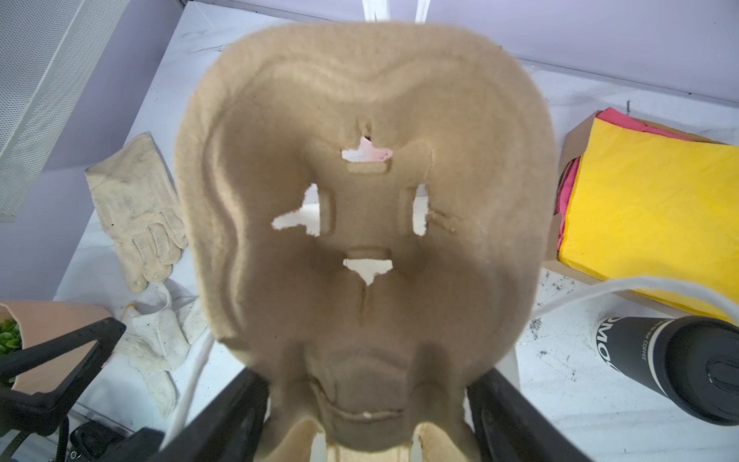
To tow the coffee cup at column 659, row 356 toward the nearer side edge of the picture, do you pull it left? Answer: no
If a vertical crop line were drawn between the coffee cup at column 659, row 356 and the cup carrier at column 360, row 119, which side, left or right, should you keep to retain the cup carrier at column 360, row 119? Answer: left
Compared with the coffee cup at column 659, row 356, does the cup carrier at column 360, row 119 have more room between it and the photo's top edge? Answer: no
